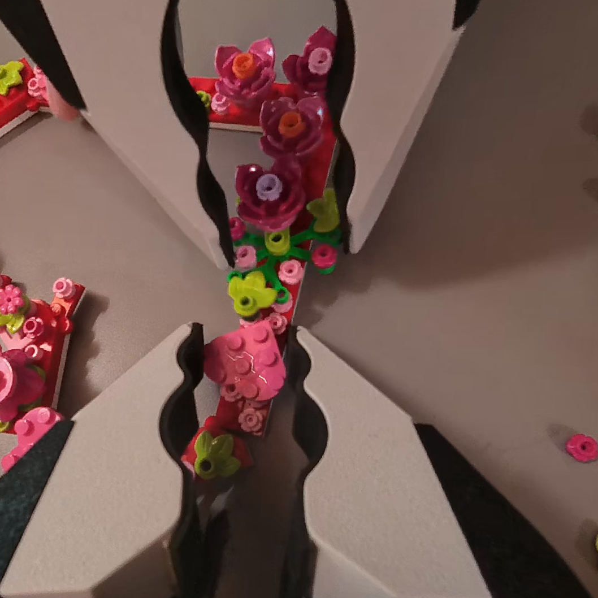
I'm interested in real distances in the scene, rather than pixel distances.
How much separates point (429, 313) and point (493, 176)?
54 mm

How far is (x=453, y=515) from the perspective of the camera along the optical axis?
0.07 metres

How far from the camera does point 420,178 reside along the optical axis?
0.579 ft

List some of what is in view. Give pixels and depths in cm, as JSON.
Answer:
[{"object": "pink heart plate", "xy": [247, 362], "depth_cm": 13.5}]

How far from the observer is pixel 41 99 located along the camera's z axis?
7.54 inches

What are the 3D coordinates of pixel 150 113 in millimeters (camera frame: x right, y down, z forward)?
(-34, -39, 105)

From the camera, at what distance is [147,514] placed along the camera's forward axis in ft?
0.22

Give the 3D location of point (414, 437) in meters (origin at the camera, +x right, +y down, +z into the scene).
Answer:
(0.022, 0.029, 0.091)

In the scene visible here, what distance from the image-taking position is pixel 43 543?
0.195 feet

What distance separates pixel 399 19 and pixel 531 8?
0.13 m

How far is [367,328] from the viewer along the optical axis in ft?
0.51

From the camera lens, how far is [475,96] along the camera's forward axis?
0.19m

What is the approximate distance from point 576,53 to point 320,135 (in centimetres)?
10.0

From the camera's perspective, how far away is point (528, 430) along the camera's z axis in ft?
0.46

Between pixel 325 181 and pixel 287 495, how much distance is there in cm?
10.3
